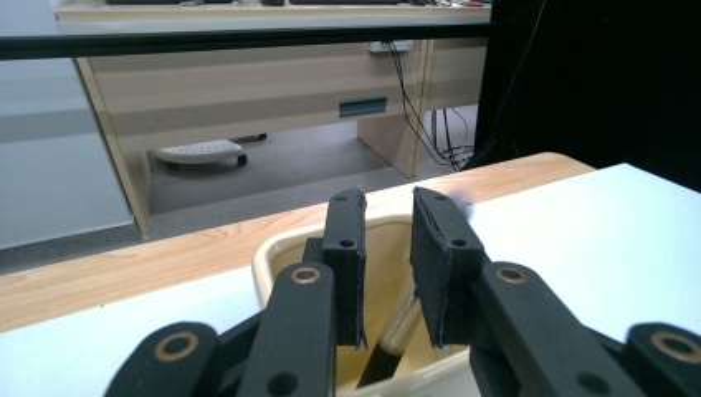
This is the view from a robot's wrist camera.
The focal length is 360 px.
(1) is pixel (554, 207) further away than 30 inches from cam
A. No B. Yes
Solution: A
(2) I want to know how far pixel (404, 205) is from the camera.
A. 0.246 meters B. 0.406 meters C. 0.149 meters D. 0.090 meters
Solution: B
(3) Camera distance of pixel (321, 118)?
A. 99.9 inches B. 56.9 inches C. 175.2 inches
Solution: B
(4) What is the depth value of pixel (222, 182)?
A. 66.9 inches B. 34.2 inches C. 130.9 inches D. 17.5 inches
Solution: A
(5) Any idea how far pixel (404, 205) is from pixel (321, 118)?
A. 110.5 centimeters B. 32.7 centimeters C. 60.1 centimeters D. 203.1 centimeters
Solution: A
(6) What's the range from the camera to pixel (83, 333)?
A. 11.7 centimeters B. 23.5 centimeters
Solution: B
